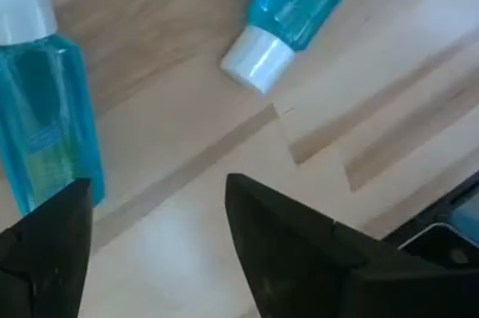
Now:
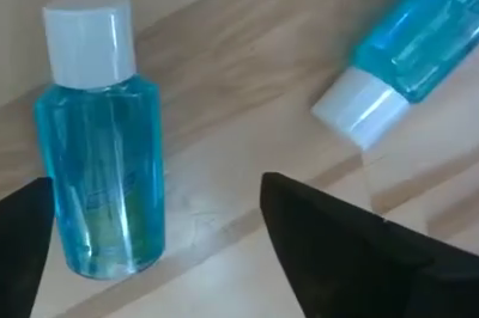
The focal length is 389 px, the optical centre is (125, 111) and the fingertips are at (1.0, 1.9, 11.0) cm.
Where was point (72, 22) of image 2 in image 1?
out of view
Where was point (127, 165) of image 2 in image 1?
[58, 111]
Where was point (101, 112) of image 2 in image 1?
[32, 65]
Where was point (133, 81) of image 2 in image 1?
[56, 39]
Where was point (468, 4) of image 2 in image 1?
out of view
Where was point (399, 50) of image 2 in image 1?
[280, 7]
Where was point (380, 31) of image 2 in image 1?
out of view
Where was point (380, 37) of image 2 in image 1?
out of view
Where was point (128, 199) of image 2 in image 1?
[63, 139]
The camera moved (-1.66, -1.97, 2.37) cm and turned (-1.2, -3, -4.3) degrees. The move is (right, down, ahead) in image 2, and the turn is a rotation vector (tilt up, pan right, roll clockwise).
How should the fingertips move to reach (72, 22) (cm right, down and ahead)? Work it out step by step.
Match in image 1: out of view, so can't triangulate
Estimated depth ≈ 9.5 cm
Right of the camera = (x - centre x) · depth / focal length = (72 - 125) · 9.5 / 389 = -1.3 cm
Down from the camera = (y - centre y) · depth / focal length = (22 - 111) · 9.5 / 389 = -2.2 cm
From the fingertips = (right, down, depth) - fingertips = (-1.3, -2.2, 9.5) - (1.0, 1.9, 11.0) = (-2.3, -4.1, -1.5) cm
Between the fingers? no
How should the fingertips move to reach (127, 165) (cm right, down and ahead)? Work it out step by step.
Match in image 1: (58, 111)
Lens distortion: small
Corrected for the turn = (58, 111) rotated by (1.2, 3, 4.3) degrees = (79, 99)
Shift in y = 99 - 165 = -66 px
Pixels from centre = 99 - 111 = -12 px
Depth = (focal length · move down - pixels from centre · move ahead) / shift = (389 · (-1.97) - (-12) · 2.37) / (-66) = (-766.33 - (-28.44)) / (-66) = -737.89 / (-66) = 11.2 cm
Right of the camera = (x - centre x) · depth / focal length = (127 - 125) · 11.2 / 389 = 0.1 cm
Down from the camera = (y - centre y) · depth / focal length = (165 - 111) · 11.2 / 389 = 1.6 cm
From the fingertips = (right, down, depth) - fingertips = (0.1, 1.6, 11.2) - (1.0, 1.9, 11.0) = (-0.9, -0.3, 0.2) cm
Between the fingers? yes
